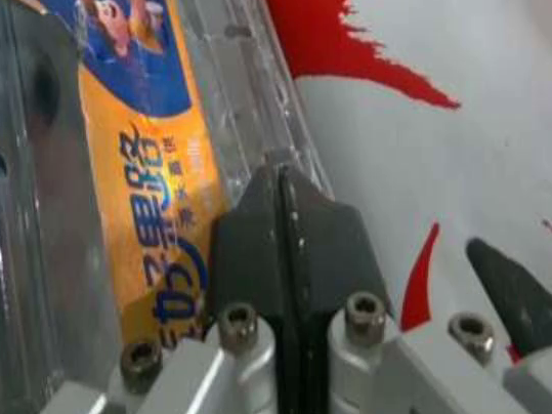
| the spot at pixel (426, 94) distance to camera | 267 mm |
| viewer distance to the spot at pixel (155, 87) | 135 mm |
| camera-nearest of the blue-and-orange sticker @ (124, 63) and the spot at pixel (446, 8) | the blue-and-orange sticker @ (124, 63) |
| the spot at pixel (356, 69) camera depth | 290 mm |
| the spot at pixel (155, 293) vs the spot at pixel (190, 127) farther | the spot at pixel (190, 127) |
